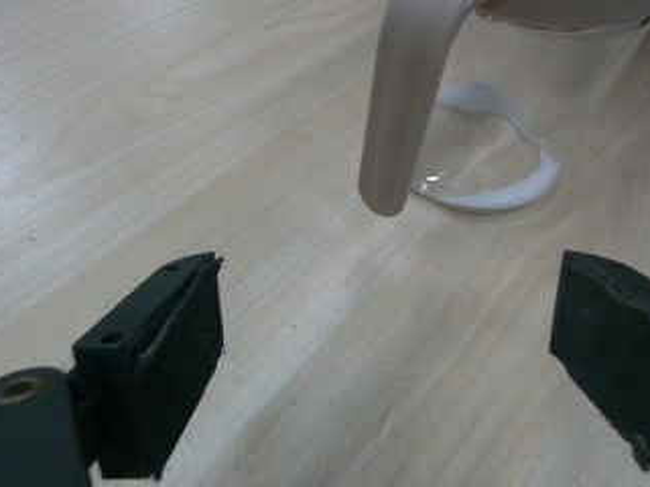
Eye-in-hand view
what is distance of the jar located at (521, 112) to the camera
A. 45 cm
B. 10 cm
C. 5 cm
D. 21 cm
D
Does the spot at (47, 132) appear closer to the camera than the spot at (29, 299) in this picture?
A. Yes
B. No
B
Estimate the depth separation of the spot at (370, 281) relative to the spot at (297, 467).
A. 1 cm
B. 4 cm
C. 2 cm
B
Measure the spot at (55, 84) to the spot at (47, 132), straight line. Roughly is fine.
4 cm
